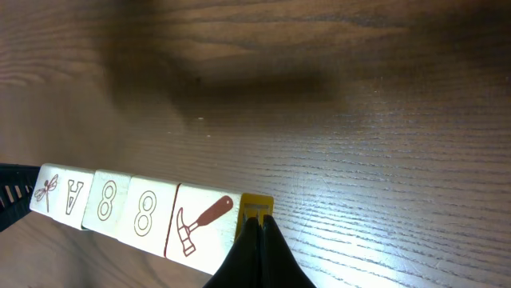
What left/right and up/down correction puts the hammer dead ahead of the jaws in millimetres? Number only. Count right and down as positive. (-12, -5)
What is the forward (approach-axis) distance from the jaw tips to the hammer in millimetres? Number only. 12
